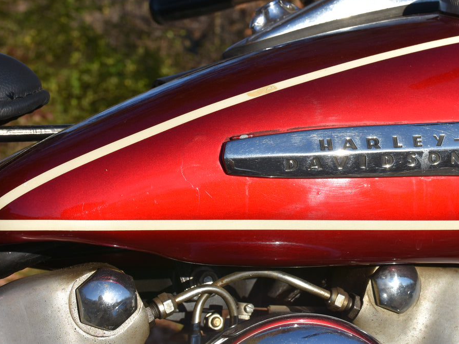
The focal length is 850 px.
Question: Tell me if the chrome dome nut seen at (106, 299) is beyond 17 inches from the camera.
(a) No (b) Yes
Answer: (b) Yes

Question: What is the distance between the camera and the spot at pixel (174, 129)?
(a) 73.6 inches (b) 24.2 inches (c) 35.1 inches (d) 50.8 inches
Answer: (b) 24.2 inches

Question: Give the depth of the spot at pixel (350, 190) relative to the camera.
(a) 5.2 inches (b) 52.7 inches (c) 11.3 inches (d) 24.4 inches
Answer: (d) 24.4 inches

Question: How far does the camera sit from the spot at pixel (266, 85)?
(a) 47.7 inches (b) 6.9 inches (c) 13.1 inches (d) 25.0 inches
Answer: (d) 25.0 inches

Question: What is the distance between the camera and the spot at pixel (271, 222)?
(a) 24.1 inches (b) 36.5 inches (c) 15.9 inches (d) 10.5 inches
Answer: (a) 24.1 inches

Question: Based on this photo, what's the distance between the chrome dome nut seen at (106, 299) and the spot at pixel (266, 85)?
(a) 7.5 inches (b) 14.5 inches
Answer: (a) 7.5 inches

